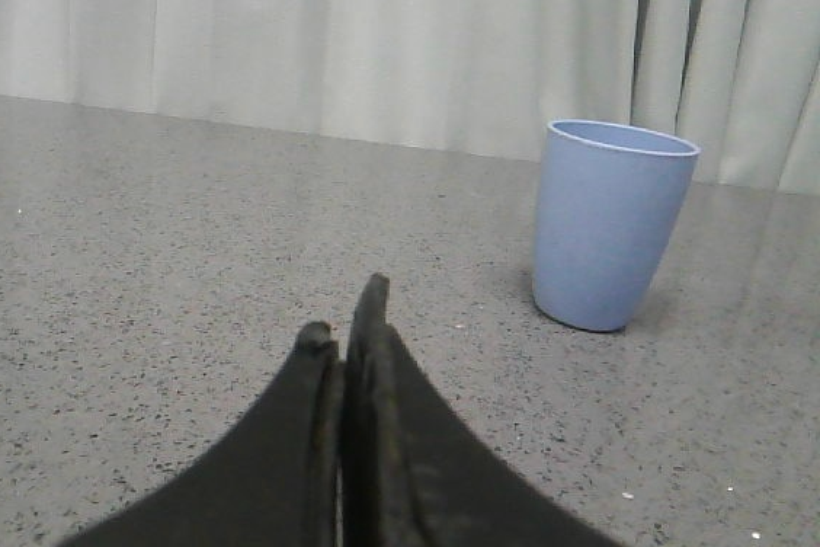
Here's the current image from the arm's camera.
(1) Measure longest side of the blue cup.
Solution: About 12.2 cm.
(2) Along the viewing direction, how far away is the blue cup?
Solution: Close to 36.5 cm.
